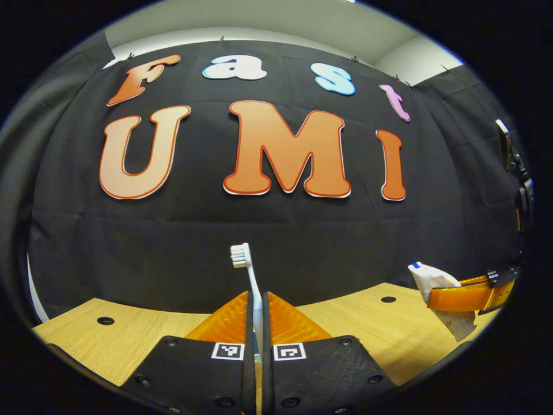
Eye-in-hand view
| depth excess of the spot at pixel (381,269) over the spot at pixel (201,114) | 128 mm |
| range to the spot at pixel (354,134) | 576 mm |
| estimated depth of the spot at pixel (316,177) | 519 mm |
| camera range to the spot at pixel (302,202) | 512 mm |
